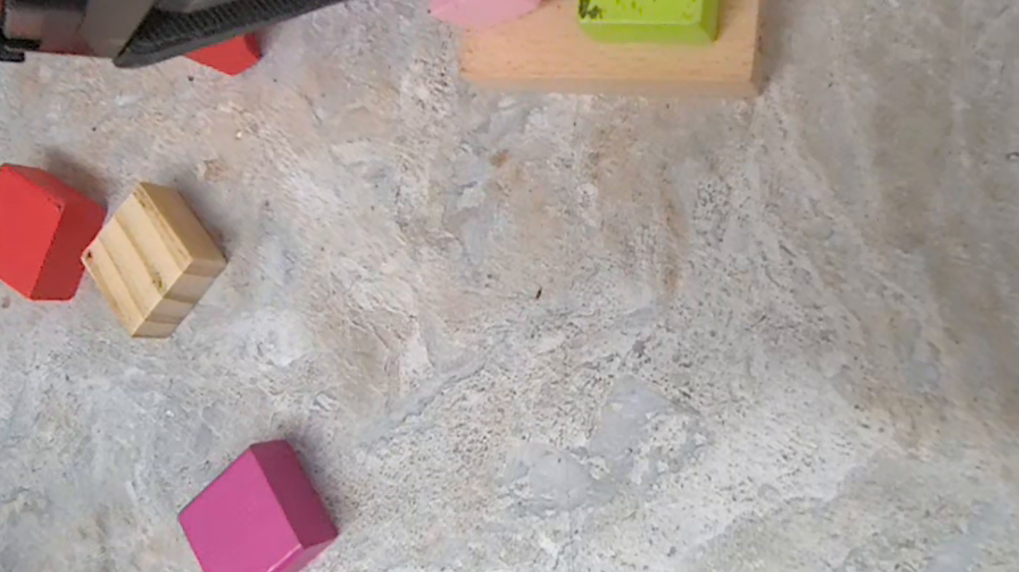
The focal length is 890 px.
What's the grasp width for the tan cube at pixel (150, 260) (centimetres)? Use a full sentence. For the tan cube at pixel (150, 260), the width is 3.4 centimetres.
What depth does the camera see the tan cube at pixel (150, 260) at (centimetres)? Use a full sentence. The scene depth at the tan cube at pixel (150, 260) is 25.1 centimetres.
